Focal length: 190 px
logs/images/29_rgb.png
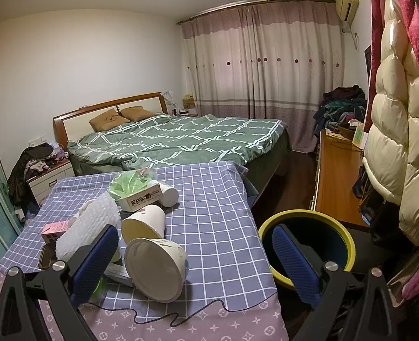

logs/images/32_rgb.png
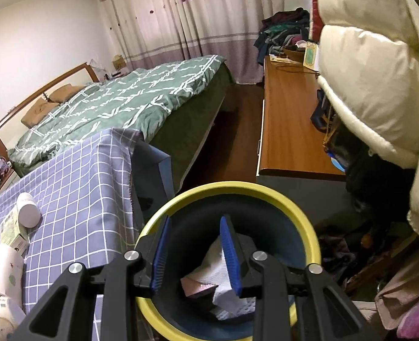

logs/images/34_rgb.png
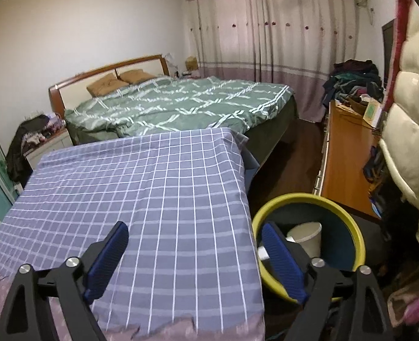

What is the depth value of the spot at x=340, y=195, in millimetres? Looks like 517 millimetres.
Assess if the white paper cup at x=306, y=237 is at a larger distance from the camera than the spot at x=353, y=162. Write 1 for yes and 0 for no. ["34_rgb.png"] 0
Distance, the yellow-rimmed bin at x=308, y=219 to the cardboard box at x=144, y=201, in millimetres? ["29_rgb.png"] ~396 millimetres
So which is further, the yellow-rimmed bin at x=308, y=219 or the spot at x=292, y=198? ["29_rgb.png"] The spot at x=292, y=198 is more distant.
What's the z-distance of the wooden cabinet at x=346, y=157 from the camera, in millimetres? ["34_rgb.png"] About 695 millimetres from the camera.
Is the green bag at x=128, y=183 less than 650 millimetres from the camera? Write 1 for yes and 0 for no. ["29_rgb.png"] 1
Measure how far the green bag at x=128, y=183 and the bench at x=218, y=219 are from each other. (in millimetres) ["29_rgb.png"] I get 283 millimetres.
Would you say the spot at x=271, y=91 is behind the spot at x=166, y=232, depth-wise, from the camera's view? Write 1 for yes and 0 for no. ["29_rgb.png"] 1
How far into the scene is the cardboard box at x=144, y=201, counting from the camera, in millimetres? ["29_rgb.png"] Looks like 344 millimetres.
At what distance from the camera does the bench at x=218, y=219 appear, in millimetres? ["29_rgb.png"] About 369 millimetres from the camera.
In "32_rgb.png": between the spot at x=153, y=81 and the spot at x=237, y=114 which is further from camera Probably the spot at x=237, y=114.
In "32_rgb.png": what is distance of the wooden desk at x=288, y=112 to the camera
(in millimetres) About 662 millimetres.
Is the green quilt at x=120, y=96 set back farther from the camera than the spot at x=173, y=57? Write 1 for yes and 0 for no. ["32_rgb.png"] 0
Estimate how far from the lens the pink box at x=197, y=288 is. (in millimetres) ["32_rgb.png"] It's 283 millimetres away.
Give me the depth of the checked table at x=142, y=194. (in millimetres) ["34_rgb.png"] Roughly 325 millimetres.
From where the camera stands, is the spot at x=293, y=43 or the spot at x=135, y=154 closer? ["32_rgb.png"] It looks like the spot at x=135, y=154 is nearer.
